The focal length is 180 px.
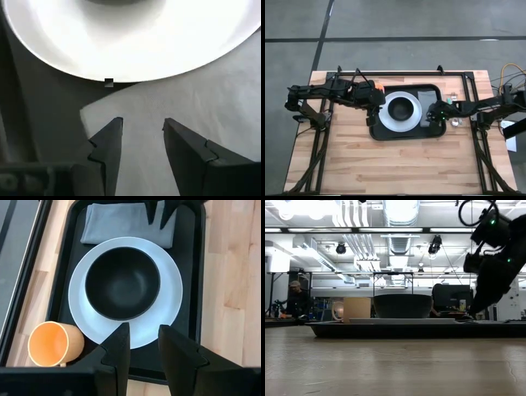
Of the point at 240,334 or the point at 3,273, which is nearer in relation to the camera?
the point at 240,334

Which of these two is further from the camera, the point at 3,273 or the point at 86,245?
the point at 3,273

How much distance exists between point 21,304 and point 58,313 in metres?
0.108

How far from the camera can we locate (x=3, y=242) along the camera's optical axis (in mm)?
1647

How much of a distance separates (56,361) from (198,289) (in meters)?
0.340

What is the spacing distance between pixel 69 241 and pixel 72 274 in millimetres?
102

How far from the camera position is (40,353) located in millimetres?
344

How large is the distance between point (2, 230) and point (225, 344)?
2094 millimetres

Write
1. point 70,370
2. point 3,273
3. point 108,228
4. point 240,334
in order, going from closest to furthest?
point 70,370, point 240,334, point 108,228, point 3,273

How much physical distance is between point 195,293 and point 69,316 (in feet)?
0.995

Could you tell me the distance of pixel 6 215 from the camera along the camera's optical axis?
171.0cm

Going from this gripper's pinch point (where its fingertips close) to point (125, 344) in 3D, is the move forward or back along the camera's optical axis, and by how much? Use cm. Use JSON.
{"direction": "back", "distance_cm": 3.1}

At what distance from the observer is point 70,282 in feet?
1.394

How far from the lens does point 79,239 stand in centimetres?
47.1

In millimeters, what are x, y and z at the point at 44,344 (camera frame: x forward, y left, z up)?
(361, 179, -96)

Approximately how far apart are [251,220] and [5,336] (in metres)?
0.656

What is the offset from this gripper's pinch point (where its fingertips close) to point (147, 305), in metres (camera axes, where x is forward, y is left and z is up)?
(0.254, -0.027, 0.005)

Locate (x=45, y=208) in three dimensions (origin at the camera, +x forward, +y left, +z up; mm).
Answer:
(498, 242, 256)

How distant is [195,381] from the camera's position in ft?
0.199

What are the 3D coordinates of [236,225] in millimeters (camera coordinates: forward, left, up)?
(419, -251, 171)

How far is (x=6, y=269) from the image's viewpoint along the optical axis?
1.582m

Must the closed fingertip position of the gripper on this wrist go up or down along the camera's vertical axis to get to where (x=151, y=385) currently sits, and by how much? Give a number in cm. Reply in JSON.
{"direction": "down", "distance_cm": 16.7}

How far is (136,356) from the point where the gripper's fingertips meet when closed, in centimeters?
30.3

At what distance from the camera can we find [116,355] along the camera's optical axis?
0.066 metres

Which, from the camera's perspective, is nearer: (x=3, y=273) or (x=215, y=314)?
(x=215, y=314)

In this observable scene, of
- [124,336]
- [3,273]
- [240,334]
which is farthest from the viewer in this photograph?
[3,273]

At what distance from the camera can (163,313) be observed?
395 mm
